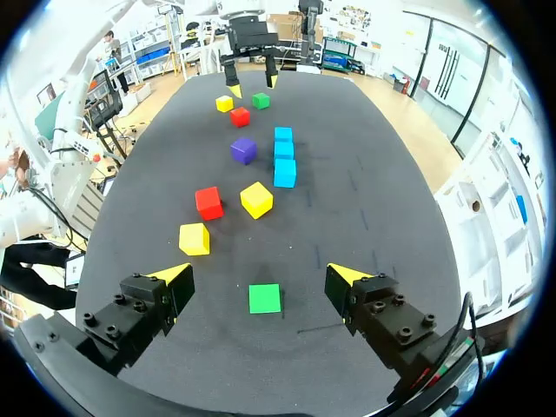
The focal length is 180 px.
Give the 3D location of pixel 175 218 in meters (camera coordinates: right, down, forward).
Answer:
(-0.131, 0.023, 0.245)

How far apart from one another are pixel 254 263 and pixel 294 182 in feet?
0.418

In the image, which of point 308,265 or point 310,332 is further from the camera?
point 308,265

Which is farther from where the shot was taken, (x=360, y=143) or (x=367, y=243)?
(x=360, y=143)

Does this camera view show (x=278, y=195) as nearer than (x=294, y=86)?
Yes

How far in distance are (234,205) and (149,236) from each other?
13.8cm

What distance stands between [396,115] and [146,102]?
12.994 feet

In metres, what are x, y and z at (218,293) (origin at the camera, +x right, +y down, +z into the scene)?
(-0.056, 0.106, 0.192)

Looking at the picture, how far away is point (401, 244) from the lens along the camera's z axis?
0.723 ft

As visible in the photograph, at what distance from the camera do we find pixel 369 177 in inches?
11.46

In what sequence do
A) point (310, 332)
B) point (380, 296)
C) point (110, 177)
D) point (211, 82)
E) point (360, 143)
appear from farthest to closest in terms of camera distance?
1. point (110, 177)
2. point (211, 82)
3. point (360, 143)
4. point (310, 332)
5. point (380, 296)

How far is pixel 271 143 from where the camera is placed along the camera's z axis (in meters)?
0.332

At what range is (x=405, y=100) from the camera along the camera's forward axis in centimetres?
252.5

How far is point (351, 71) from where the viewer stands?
310.1cm

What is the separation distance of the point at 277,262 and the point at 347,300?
0.144 meters

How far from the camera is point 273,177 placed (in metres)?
0.287

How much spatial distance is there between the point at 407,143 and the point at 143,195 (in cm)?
245.9

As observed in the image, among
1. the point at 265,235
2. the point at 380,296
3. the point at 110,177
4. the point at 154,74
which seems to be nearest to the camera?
the point at 380,296

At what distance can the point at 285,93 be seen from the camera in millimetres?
465

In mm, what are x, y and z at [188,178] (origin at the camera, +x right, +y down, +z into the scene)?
(-128, -40, 286)

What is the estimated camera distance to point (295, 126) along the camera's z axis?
36.7cm

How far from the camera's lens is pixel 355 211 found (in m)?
0.253

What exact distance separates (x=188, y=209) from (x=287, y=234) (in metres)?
0.146
